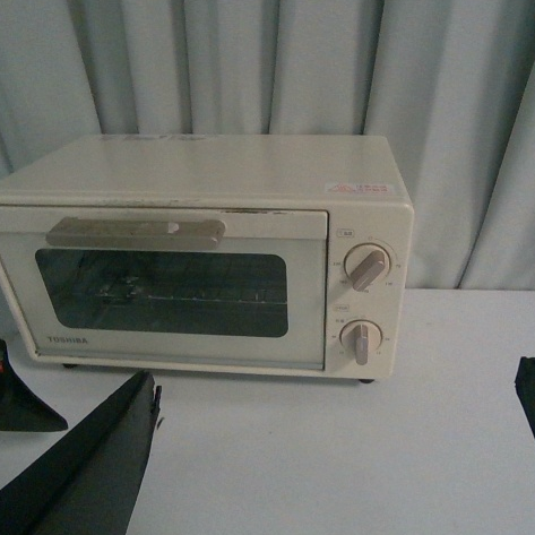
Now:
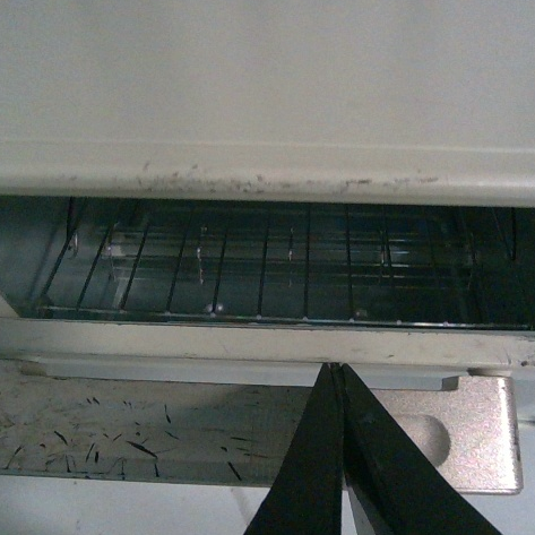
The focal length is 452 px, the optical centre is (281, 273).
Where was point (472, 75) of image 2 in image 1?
[237, 177]
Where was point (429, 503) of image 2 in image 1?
on the gripper
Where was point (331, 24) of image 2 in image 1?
[197, 164]
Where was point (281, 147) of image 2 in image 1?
[154, 194]
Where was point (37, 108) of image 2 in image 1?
[77, 185]
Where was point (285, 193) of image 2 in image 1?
[152, 205]
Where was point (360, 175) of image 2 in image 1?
[176, 199]
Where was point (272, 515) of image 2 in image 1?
on the gripper
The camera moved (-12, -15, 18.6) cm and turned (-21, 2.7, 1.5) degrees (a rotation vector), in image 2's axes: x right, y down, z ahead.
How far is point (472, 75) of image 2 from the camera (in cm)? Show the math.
In image 1: (237, 177)
Lens distortion: small
Without the rotation = (237, 177) rotated by (21, -2.7, -1.5) degrees = (201, -20)
Shift in x = 201 − 472 = -271 px
Pixels from centre = 201 − 281 = -80 px
Depth = (focal length × move right − pixels from centre × move ahead) / shift = (452 × (-12) − (-80) × 18.6) / (-271) = (-5424 − (-1488)) / (-271) = -3936 / (-271) = 14.5 cm
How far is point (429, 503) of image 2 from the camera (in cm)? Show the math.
In image 1: it moves with the camera, so can't triangulate
Depth by eye ≈ 6.2 cm
